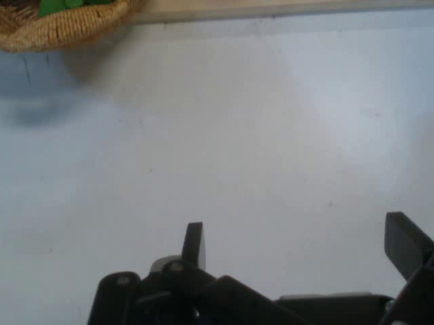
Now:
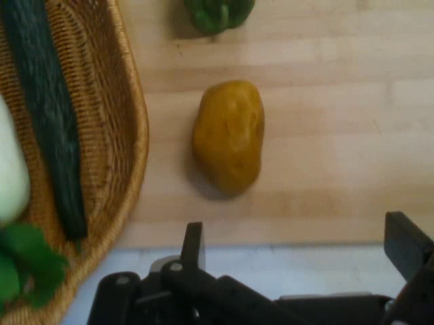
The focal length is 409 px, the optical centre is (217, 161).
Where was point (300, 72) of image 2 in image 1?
out of view
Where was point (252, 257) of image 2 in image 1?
[255, 21]
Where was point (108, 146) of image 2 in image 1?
out of view
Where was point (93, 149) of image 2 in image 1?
out of view
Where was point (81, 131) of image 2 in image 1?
out of view
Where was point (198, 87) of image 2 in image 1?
out of view
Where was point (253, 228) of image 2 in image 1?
out of view
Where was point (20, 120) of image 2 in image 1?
out of view
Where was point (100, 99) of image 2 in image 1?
out of view
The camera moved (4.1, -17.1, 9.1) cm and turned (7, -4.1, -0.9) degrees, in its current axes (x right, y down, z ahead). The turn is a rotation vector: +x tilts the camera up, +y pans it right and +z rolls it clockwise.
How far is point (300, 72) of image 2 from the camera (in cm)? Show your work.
Same point in image 1: out of view, so can't triangulate
Depth by eye ≈ 38.2 cm
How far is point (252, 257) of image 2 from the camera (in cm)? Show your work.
Same point in image 1: (255, 21)
Lens distortion: small
With the camera's turn undone = (255, 21) rotated by (-7, 4.1, 0.9) degrees = (285, 75)
Disparity in y = 75 - 257 = -182 px
Pixels from centre = 75 - 161 = -86 px
Depth = (focal length · move down - pixels from centre · move ahead) / disparity = (409 · (-17.1) - (-86) · 9.1) / (-182) = (-6993.9 - (-782.6)) / (-182) = -6211.3 / (-182) = 34.1 cm
